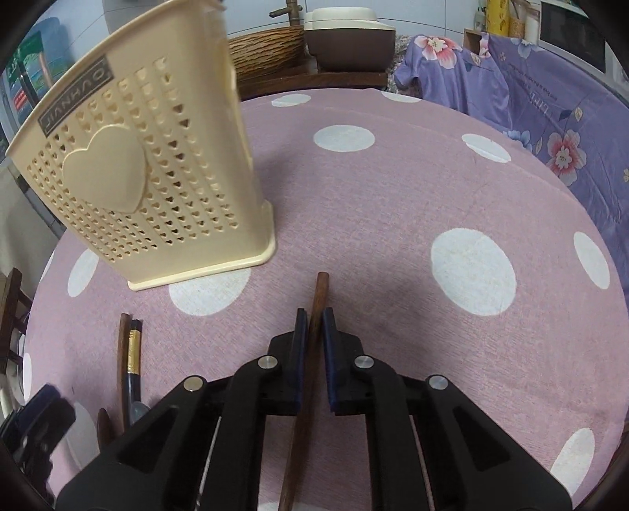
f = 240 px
Seen from the camera, the spot at pixel (244, 245) lies at a depth of 5.7 inches.
Seen from the camera, the spot at pixel (414, 329) lies at a depth of 4.8 inches.
Seen from the camera, the spot at pixel (364, 289) lies at a depth of 5.5 inches.
Seen from the camera, the spot at pixel (487, 214) lies at a depth of 6.4 inches.
